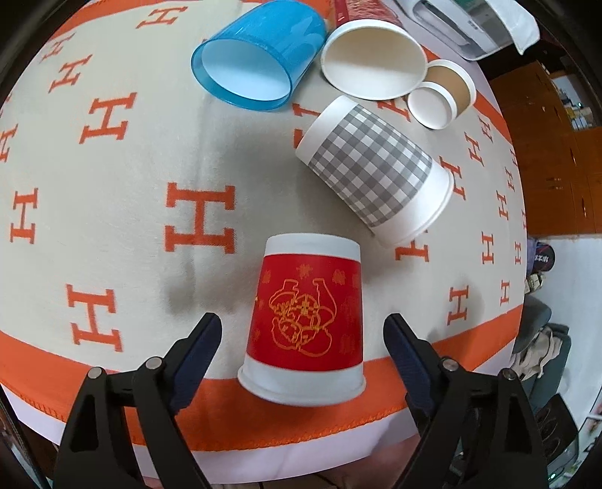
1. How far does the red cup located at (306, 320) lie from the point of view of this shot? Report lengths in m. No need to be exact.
The red cup located at (306, 320) sits about 0.10 meters away.
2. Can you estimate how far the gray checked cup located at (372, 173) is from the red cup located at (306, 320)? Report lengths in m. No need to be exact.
~0.09 meters
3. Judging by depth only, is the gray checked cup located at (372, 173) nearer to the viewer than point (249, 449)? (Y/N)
Y
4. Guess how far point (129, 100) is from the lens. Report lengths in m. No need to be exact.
The depth is 0.12 meters.
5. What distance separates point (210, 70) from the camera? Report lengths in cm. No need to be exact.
The depth is 12 centimeters.
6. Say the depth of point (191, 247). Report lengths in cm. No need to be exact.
That's 14 centimeters.
